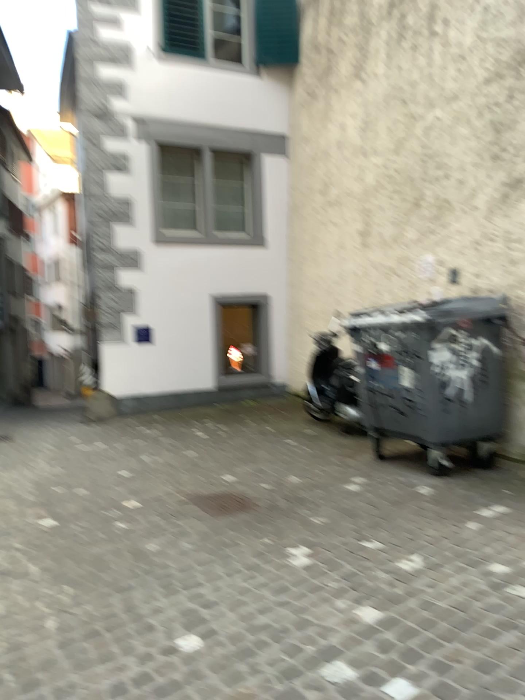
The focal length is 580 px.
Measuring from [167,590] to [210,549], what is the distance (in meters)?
0.49

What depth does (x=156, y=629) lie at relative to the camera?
8.51 ft

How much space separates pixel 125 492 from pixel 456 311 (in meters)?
2.90

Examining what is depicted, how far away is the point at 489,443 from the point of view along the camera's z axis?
171 inches

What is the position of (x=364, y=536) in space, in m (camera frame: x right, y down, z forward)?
(0.59, 1.12, 3.36)

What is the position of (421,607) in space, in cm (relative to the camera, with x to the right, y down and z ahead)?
(69, 114, 251)

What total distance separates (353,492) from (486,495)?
3.00 feet

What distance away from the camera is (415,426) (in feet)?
14.8

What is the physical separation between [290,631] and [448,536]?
4.15ft

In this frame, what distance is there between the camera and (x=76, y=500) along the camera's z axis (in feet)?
14.3

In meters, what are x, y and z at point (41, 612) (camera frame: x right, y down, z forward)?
(-1.09, 1.34, 2.87)

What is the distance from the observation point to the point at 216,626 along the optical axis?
8.28ft

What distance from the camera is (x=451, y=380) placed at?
428 centimetres

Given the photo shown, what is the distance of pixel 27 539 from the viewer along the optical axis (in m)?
3.72

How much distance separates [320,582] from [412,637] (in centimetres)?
64

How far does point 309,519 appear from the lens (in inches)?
148

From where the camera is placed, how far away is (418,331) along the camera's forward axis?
14.4 ft
